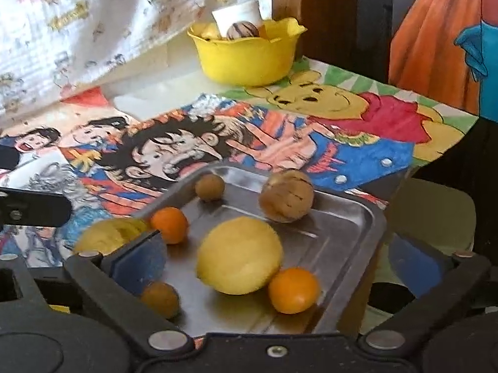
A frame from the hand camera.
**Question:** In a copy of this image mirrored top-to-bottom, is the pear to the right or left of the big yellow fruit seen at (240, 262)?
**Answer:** left

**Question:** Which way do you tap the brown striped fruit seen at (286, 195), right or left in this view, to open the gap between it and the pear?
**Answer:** right

